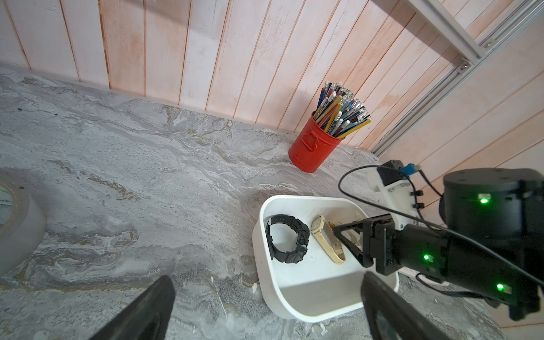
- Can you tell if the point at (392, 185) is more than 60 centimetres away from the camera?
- No.
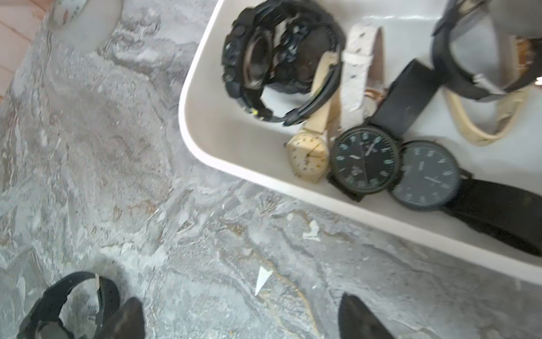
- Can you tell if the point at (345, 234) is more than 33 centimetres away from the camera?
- No.
